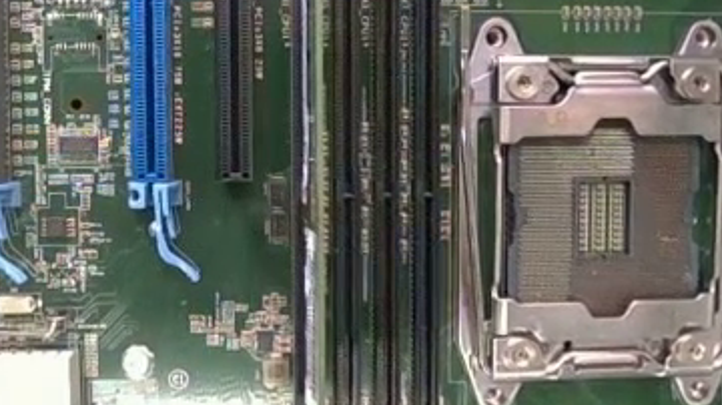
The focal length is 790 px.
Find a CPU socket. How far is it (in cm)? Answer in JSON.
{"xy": [608, 259], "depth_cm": 20.9}
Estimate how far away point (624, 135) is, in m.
0.206
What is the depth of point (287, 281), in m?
0.207
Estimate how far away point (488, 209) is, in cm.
20.7
